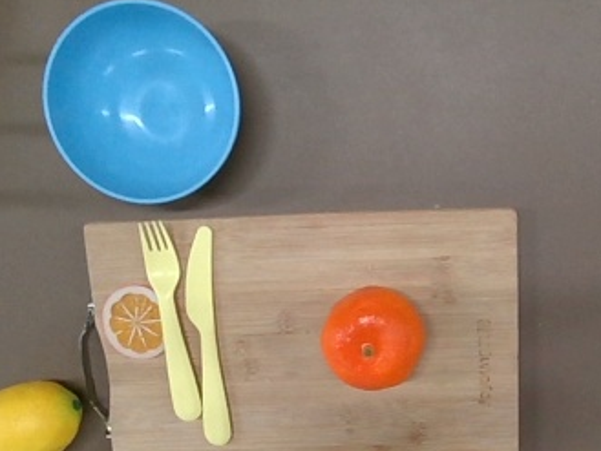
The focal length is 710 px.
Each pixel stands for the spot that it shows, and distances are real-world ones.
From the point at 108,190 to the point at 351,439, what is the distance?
0.26 m

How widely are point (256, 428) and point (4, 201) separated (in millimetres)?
264

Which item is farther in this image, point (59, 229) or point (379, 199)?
point (59, 229)

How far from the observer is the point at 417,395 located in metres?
0.54

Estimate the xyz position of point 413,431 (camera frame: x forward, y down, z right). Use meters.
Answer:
(0.541, 0.163, 0.089)

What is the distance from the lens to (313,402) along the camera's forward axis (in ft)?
1.81

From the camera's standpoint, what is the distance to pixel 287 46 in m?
0.55

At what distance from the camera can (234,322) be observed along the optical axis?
0.56 m

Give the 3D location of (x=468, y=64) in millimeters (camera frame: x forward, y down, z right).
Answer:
(527, -118, 124)

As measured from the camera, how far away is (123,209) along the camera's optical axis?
582 mm

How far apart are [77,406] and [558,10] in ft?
1.56

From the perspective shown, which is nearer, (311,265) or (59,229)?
(311,265)

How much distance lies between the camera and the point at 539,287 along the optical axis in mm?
528

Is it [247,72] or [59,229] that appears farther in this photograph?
[59,229]

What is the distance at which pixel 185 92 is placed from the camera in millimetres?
554

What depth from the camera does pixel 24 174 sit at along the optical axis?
0.59 metres

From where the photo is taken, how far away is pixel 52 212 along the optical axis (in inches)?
23.32

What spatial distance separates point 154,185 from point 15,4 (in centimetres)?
17.4

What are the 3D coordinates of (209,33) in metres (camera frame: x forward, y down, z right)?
(0.505, -0.126, -0.058)

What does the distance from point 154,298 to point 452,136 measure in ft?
0.85

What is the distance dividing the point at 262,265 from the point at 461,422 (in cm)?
19.7
